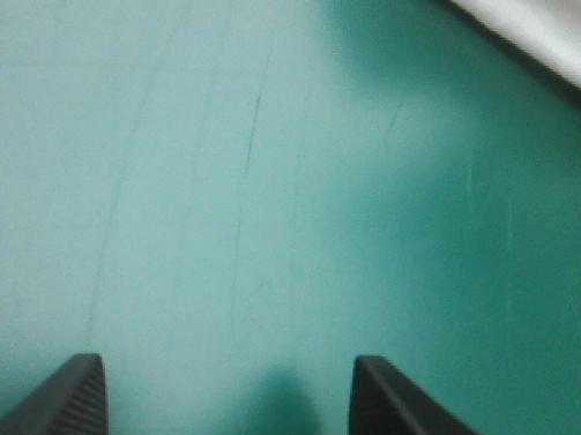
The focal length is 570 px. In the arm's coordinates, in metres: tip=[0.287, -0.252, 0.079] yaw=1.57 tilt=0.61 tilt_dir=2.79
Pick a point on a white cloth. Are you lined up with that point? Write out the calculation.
White cloth: at (558, 31)
Going straight down, the gripper lands at: (224, 396)
Offset right in the image ~ 0.108 m
Offset up in the image ~ 0.104 m
Image right, in the arm's axes = (cos(yaw), sin(yaw)) = (cos(1.57), sin(1.57)) = (0.001, 1.000)
Image up, in the arm's axes = (-sin(yaw), cos(yaw)) = (-1.000, 0.001)
Move = offset right * image right + offset up * image up = 0.108 * (0.001, 1.000) + 0.104 * (-1.000, 0.001) = (-0.104, 0.108) m
Target = tip + move = (0.287, -0.252) + (-0.104, 0.108) = (0.183, -0.144) m
Length of the move = sqrt((-0.104)**2 + 0.108**2) = 0.150 m
Lined up (within 0.02 m)? 0.150 >= 0.02, so no
